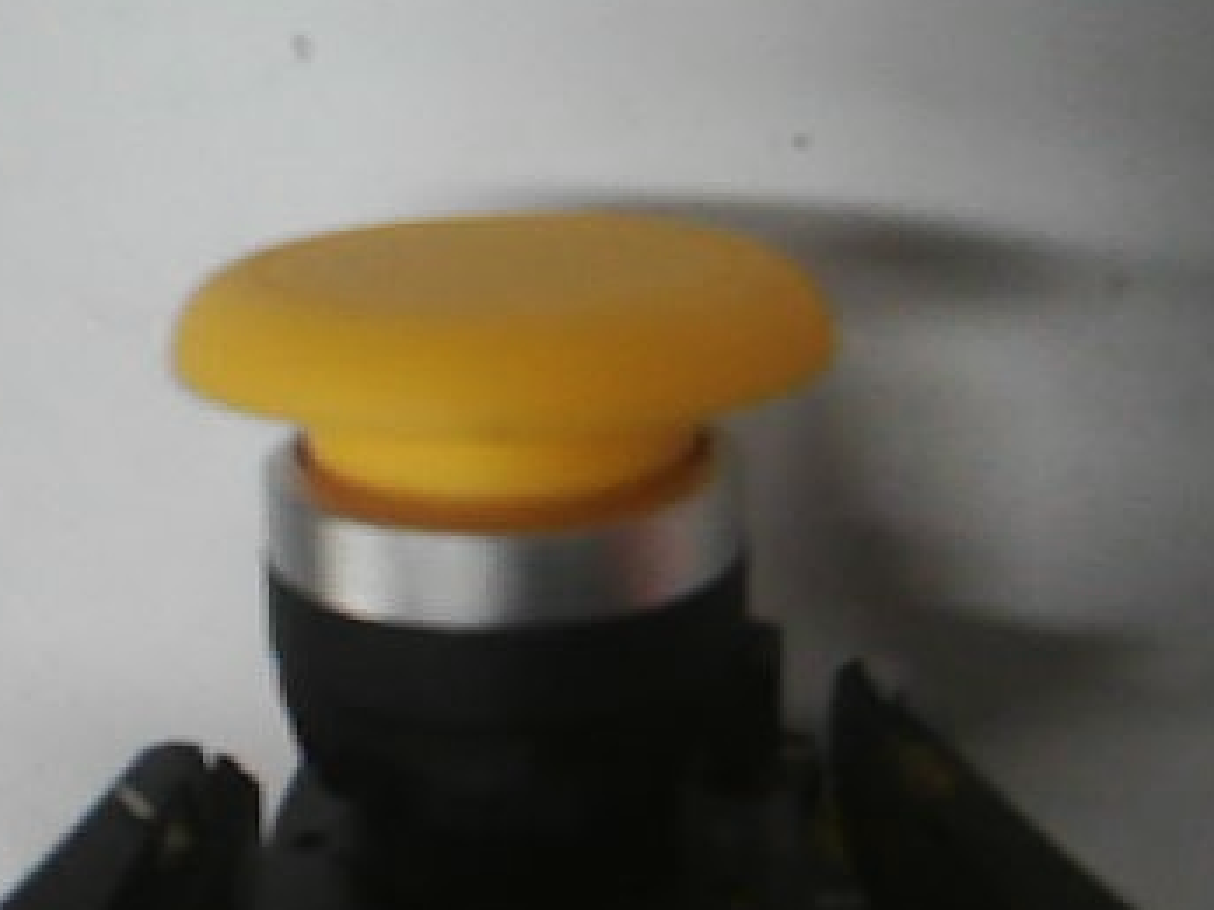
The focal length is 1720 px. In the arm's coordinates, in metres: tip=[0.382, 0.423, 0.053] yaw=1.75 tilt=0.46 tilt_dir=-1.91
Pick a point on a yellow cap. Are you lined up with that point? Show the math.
Yellow cap: pixel (474, 365)
Spot straight below the gripper: (540, 859)
Gap right in the picture ~ 0.004 m
Gap up in the picture ~ 0.036 m
Picture right, in the arm's axes = (cos(yaw), sin(yaw)) = (cos(1.75), sin(1.75)) = (-0.178, 0.984)
Picture up, in the arm's axes = (-sin(yaw), cos(yaw)) = (-0.984, -0.178)
Move = gap right * picture right + gap up * picture up = 0.004 * (-0.178, 0.984) + 0.036 * (-0.984, -0.178) = (-0.036, -0.002) m
Goal = tip + move = (0.382, 0.423) + (-0.036, -0.002) = (0.346, 0.421) m
Length of the move = sqrt((-0.036)**2 + (-0.002)**2) = 0.036 m
Lined up (within 0.02 m)? 0.036 >= 0.02, so no
